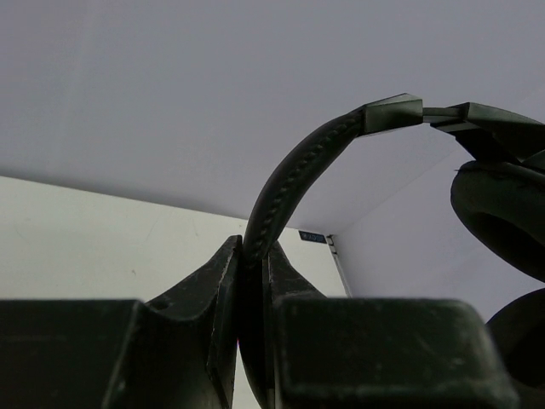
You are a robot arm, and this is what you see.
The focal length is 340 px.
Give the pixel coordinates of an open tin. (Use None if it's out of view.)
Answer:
None
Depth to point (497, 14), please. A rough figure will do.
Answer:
About 57 centimeters.
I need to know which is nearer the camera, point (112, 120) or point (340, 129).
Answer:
Point (340, 129).
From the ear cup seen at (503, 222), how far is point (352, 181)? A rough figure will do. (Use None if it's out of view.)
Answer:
About 73 centimeters.
